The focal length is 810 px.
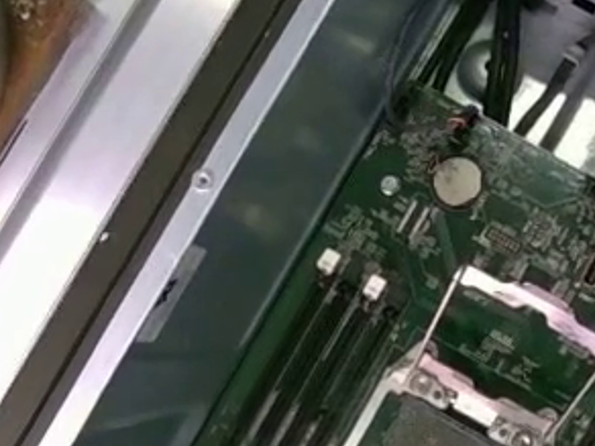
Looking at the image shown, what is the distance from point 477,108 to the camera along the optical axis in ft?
1.044

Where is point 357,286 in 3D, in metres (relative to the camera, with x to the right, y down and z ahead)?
(0.024, 0.025, 0.319)

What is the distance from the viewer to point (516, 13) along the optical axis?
0.342m

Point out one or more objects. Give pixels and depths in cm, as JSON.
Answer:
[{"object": "cpu cover", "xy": [541, 304], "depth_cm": 26.3}]

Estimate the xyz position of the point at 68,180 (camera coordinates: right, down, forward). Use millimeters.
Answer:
(-99, -18, 380)

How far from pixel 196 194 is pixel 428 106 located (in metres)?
0.171

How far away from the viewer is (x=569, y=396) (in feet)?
1.007

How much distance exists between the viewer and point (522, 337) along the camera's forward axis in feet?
1.031

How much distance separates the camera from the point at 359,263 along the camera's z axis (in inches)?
12.64

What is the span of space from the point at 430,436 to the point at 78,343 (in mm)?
169

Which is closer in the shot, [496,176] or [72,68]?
[496,176]

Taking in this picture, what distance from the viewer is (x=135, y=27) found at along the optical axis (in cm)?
38.6

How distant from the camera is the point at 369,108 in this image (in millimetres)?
322

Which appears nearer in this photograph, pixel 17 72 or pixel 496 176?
pixel 496 176

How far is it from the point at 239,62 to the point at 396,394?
17.1 cm

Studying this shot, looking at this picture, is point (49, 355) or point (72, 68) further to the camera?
point (72, 68)

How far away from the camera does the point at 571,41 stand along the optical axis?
34.6 centimetres

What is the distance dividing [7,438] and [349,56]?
13.7 cm
